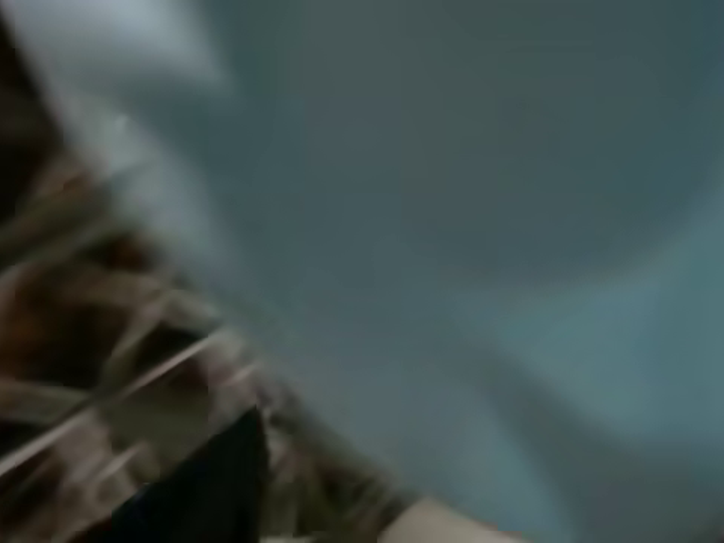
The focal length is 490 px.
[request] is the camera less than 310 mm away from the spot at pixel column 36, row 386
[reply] yep
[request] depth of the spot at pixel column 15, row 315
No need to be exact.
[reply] 146 mm
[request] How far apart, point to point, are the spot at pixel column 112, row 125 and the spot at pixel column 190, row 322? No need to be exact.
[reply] 70 mm
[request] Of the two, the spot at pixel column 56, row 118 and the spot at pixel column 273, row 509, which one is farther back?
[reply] the spot at pixel column 273, row 509
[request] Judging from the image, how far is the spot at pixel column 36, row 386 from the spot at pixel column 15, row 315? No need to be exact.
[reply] 21 mm
